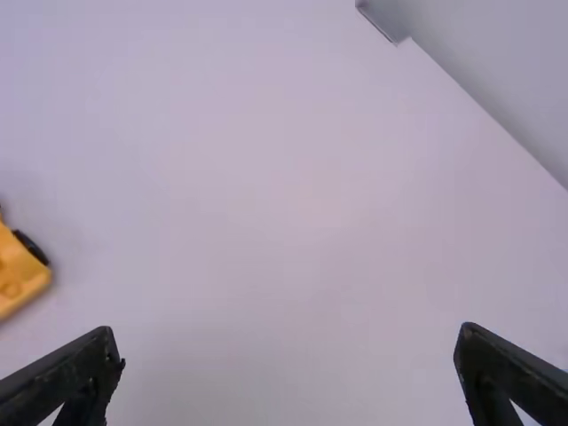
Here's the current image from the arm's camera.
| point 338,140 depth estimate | 31.3 cm |
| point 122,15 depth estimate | 29.5 cm |
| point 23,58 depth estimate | 25.8 cm |
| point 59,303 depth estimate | 21.0 cm |
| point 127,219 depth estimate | 23.8 cm |
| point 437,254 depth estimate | 30.0 cm |
